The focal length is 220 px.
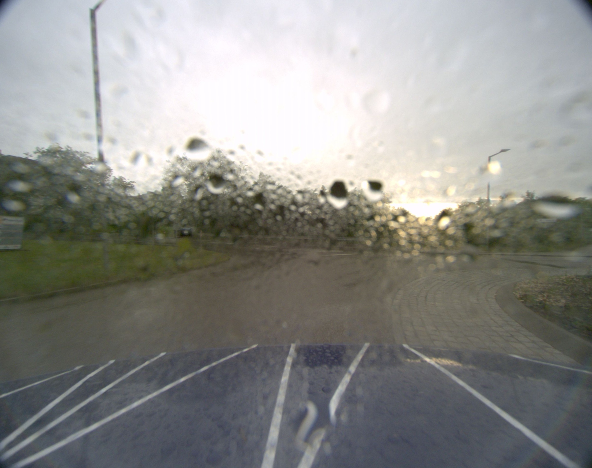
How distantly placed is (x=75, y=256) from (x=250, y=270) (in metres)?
9.55

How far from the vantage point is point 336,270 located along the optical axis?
32.3ft

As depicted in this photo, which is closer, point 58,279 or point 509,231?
point 58,279

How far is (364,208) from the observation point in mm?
26550

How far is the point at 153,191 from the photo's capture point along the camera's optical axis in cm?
7723

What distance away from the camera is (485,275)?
874cm

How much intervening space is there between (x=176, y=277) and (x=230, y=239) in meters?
25.8

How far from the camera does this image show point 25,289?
5019 millimetres

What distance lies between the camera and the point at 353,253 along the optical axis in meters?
17.5

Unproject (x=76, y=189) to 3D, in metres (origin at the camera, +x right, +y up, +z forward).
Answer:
(-39.39, 7.91, 38.64)

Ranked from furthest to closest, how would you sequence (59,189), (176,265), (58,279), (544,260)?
(59,189)
(544,260)
(176,265)
(58,279)

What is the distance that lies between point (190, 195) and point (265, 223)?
11.5 meters

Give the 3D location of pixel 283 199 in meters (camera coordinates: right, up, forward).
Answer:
(-1.86, 4.89, 31.13)

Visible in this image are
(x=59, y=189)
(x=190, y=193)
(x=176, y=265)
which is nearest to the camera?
(x=176, y=265)

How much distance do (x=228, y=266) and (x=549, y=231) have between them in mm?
32927

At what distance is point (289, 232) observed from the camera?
31.9 m

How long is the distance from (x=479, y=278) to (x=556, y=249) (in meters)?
24.1

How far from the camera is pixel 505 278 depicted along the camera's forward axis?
8324 mm

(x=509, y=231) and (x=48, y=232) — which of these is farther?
(x=48, y=232)

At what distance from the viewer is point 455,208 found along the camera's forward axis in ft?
101

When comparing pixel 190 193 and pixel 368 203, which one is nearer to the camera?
pixel 368 203

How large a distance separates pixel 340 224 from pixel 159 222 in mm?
34743

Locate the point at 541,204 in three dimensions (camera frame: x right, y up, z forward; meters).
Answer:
(36.00, 4.25, 32.22)
